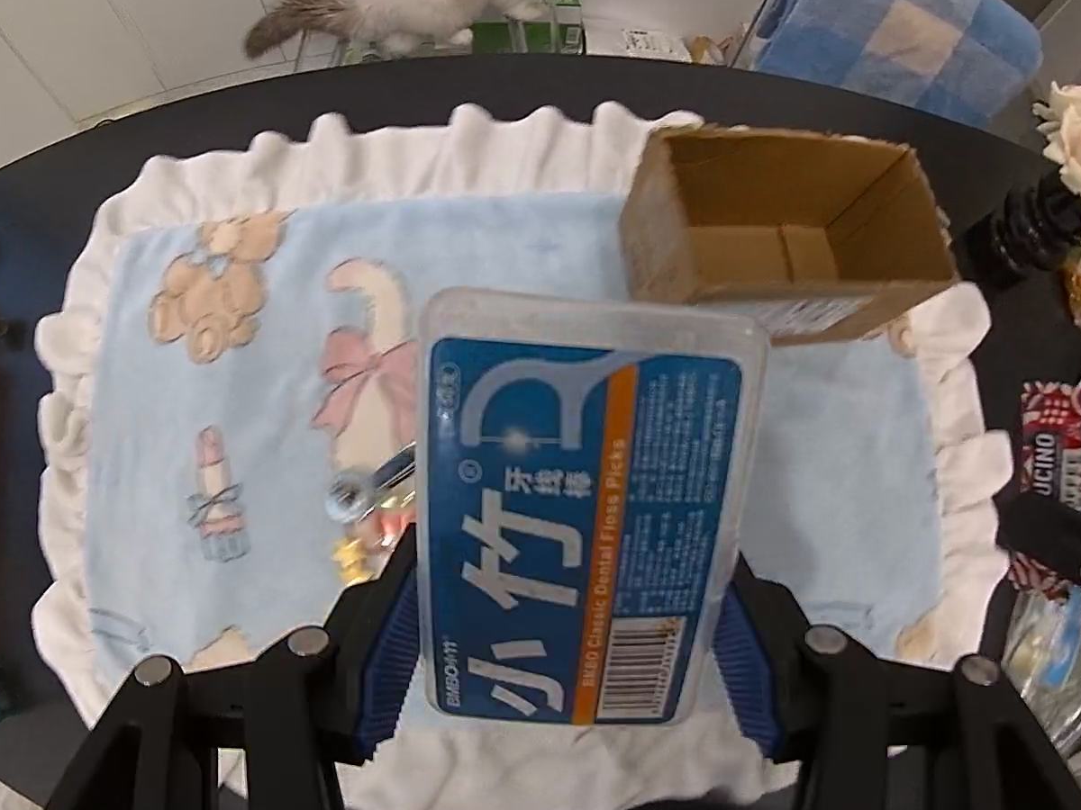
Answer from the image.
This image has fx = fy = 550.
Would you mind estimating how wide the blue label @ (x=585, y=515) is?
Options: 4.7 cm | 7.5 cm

4.7 cm

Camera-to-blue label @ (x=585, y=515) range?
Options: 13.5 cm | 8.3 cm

8.3 cm

